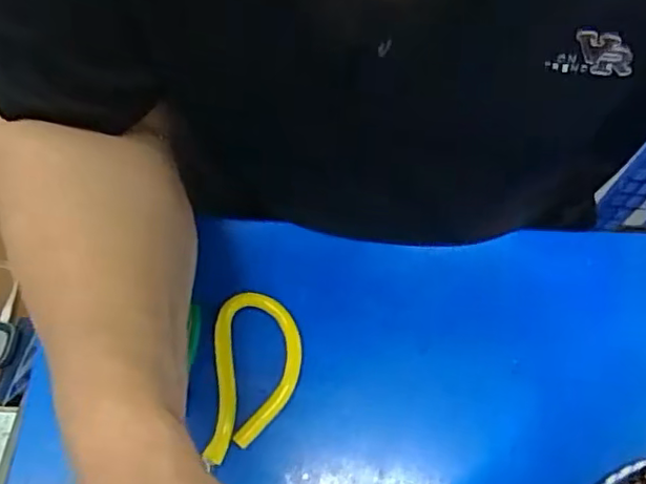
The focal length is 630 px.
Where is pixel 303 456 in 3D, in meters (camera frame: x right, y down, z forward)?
(-0.012, 0.131, 0.390)

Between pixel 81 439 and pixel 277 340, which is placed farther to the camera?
pixel 277 340

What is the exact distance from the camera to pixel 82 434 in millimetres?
237

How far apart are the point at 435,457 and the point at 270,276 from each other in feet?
0.52

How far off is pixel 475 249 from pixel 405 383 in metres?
0.11

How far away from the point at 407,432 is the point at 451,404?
35 millimetres

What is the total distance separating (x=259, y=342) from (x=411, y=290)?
0.11 meters

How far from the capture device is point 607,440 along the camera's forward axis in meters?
0.40

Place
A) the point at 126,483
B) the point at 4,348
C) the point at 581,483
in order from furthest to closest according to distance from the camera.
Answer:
the point at 4,348, the point at 581,483, the point at 126,483

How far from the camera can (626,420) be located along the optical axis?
1.327 feet

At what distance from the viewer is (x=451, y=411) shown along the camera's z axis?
1.354 ft

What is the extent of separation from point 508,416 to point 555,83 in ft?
0.75

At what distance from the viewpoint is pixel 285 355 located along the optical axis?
0.42 meters

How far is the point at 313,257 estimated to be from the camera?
434mm

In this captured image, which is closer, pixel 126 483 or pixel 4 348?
pixel 126 483

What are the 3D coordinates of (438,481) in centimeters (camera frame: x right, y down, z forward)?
(7.3, 15.1, 39.4)

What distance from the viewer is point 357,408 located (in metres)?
0.41

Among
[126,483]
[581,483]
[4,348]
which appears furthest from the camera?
[4,348]

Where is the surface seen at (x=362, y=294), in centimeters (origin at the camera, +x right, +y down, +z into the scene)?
(2.8, 3.6, 43.4)

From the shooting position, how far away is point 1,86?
1.091 feet

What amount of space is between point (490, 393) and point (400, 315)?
0.261ft

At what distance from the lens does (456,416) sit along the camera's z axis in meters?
0.41

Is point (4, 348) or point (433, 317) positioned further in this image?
point (4, 348)
